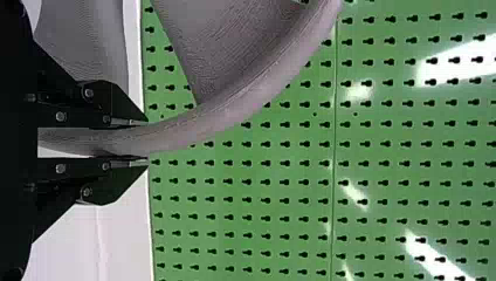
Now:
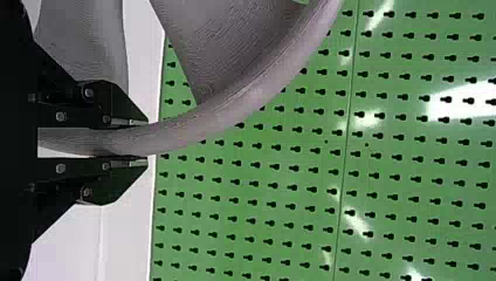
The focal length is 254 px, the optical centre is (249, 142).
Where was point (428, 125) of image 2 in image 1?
[415, 89]
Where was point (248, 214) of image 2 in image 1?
[244, 194]
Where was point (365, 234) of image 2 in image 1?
[360, 202]
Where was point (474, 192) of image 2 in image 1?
[463, 151]
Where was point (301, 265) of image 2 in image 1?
[300, 237]
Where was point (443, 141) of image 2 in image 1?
[431, 103]
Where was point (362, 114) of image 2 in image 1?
[348, 83]
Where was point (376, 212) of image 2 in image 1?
[368, 180]
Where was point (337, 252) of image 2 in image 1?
[334, 222]
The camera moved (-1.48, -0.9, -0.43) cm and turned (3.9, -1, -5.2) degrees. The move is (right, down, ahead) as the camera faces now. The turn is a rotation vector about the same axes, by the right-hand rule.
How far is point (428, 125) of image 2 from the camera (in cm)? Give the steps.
Same point in image 1: (415, 89)
Lens distortion: small
Corrected for the turn = (415, 89) rotated by (-3.9, 1, 5.2) degrees = (423, 122)
Disparity in x = 423 − 428 = -5 px, too small to triangulate
Estimated depth ≈ 61.4 cm
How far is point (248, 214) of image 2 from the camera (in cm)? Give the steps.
Same point in image 1: (244, 194)
Lens distortion: small
Corrected for the turn = (244, 194) rotated by (-3.9, 1, 5.2) degrees = (243, 212)
Disparity in x = 243 − 248 = -5 px, too small to triangulate
Estimated depth ≈ 67.0 cm
